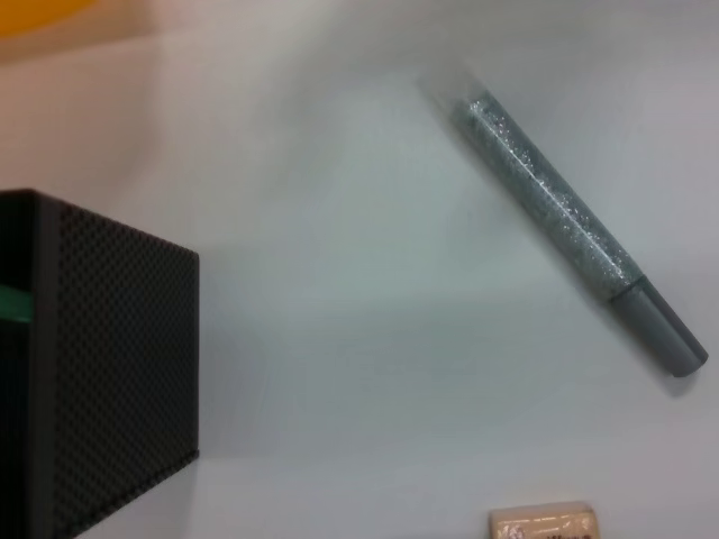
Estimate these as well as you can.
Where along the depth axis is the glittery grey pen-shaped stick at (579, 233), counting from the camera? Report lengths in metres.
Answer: ~0.221 m
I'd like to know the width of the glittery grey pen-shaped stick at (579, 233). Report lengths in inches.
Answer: ~0.6 in
